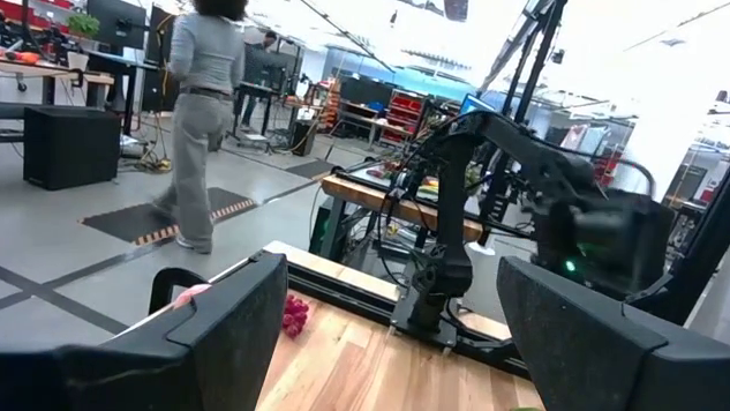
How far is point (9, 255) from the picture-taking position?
199.8cm

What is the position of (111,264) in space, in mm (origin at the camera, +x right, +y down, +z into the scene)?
(-1475, 345, 2154)

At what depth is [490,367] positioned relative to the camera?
67.3cm

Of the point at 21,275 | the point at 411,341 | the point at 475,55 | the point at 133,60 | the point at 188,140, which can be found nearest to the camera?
the point at 411,341

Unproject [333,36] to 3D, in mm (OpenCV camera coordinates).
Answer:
(-445, -2419, 5345)

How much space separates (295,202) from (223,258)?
1568 millimetres

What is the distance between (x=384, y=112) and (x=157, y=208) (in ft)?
11.244

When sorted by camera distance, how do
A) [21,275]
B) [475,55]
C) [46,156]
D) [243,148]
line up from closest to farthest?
[21,275] < [46,156] < [475,55] < [243,148]

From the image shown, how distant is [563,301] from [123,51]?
4612mm

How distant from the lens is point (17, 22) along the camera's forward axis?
3.274m

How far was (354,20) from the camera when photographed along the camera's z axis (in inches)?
206.08

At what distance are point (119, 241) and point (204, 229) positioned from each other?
53.9 centimetres

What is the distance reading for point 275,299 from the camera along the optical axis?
3.67 inches

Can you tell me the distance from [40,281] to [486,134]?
7.464 ft

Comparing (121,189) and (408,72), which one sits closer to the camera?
(121,189)

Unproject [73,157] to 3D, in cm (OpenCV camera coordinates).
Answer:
(-232.6, -38.2, 295.5)

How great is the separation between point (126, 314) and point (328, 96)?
4384 mm

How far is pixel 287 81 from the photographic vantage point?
547.8cm

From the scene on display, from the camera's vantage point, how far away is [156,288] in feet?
2.042

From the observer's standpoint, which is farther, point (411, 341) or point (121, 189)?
point (121, 189)

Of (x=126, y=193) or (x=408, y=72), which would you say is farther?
(x=408, y=72)

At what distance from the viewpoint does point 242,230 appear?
303.8cm

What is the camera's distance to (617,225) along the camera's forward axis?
45.8cm
